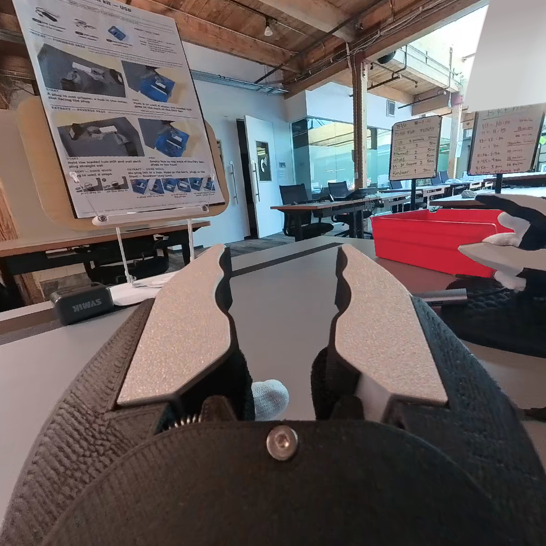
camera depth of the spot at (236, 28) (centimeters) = 401
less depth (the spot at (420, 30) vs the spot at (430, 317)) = spot at (430, 317)
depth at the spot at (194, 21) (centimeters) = 371
